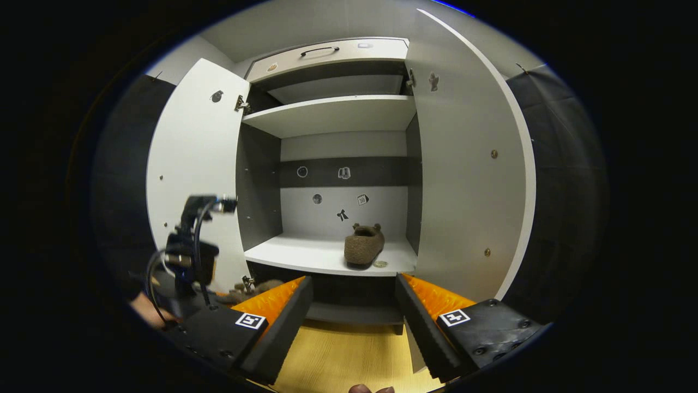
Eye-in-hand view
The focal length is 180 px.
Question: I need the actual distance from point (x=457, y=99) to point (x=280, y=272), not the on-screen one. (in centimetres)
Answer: Estimated: 73.1cm.

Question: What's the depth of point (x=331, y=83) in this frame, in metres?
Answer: Depth: 0.453m.

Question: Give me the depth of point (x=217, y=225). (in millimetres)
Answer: Roughly 325mm.

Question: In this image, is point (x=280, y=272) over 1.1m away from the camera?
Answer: no

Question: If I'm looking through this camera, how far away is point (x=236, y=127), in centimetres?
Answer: It's about 35.8cm away.

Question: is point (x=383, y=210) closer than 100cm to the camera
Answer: yes

